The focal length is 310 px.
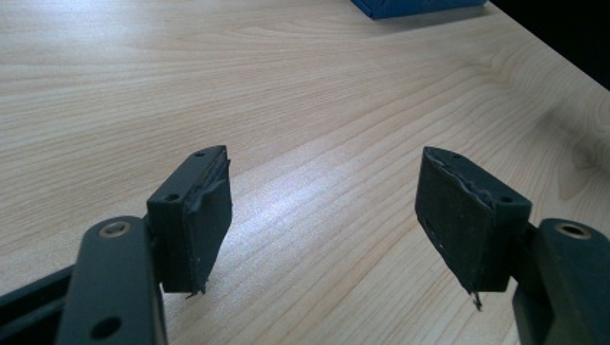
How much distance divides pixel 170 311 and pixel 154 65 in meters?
0.134

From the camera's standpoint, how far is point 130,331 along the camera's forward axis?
0.049 m

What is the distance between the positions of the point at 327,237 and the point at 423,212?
0.061 m

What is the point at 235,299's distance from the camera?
0.403ft

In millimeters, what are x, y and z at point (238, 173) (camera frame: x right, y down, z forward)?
(-33, 1, 155)

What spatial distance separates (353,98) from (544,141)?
18.3cm

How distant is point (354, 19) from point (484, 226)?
26.0cm

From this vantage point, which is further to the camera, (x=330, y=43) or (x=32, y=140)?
(x=330, y=43)

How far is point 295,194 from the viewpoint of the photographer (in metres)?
0.159

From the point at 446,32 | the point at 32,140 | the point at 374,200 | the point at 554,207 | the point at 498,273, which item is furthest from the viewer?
the point at 446,32

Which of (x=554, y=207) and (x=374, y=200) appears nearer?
(x=374, y=200)

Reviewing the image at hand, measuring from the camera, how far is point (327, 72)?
0.225 meters

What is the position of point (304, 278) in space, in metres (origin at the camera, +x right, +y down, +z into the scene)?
(0.000, 0.047, 0.136)

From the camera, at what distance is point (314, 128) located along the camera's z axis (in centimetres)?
18.9

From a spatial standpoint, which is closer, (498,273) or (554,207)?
(498,273)

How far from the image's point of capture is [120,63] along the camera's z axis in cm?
17.0

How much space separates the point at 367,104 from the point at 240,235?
0.434 feet

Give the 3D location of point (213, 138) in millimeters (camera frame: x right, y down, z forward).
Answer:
(-47, -17, 162)

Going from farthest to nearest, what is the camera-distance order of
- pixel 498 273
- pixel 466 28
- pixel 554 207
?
pixel 466 28 → pixel 554 207 → pixel 498 273

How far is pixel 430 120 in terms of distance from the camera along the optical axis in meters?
0.232

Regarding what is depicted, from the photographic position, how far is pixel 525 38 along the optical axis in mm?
406

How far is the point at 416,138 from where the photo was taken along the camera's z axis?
21.4 cm

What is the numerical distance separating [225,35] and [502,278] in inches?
8.22
